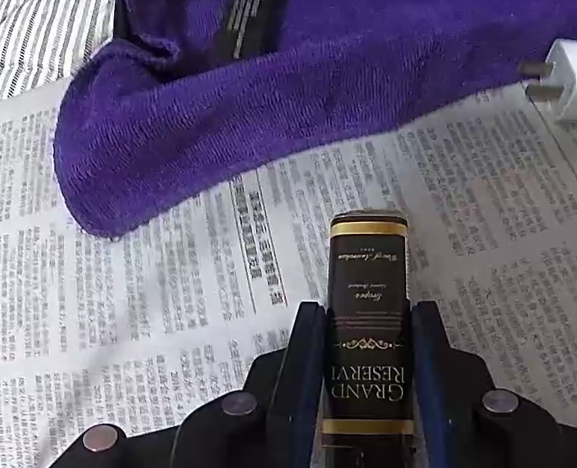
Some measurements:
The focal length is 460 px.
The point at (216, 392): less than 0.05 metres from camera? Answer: nope
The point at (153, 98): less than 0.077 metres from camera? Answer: nope
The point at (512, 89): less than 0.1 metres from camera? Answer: nope
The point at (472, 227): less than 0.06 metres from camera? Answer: nope
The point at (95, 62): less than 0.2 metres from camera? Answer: yep
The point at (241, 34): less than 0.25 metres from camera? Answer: yep
